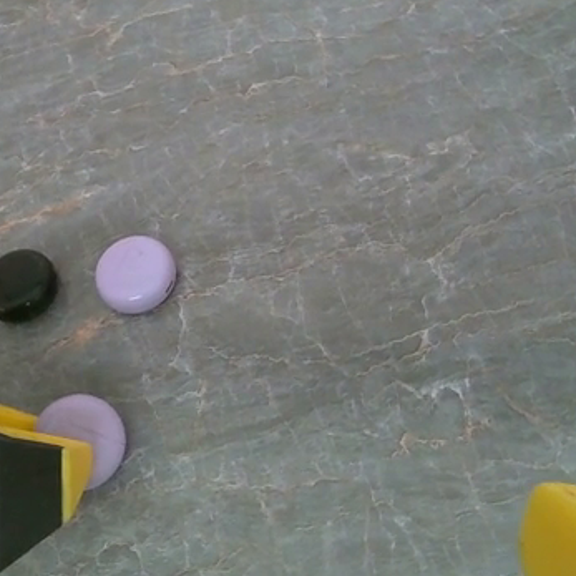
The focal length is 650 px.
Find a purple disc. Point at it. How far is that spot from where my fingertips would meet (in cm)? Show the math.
Where the fingertips would meet: pixel (198, 512), depth ≈ 9.3 cm
Purple disc: pixel (80, 415), depth ≈ 35.2 cm
Ahead = object depth − fingertip depth = 35.2 − 9.3 = 25.9 cm
Right of the fingertips ≈ -6.3 cm
Down from the fingertips ≈ 4.5 cm
Distance = √(ahead² + right² + down²) = √(25.9² + (-6.3)² + 4.5²) = 27.0 cm
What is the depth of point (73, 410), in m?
0.35
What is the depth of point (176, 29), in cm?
51.2
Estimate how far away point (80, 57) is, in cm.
52.5
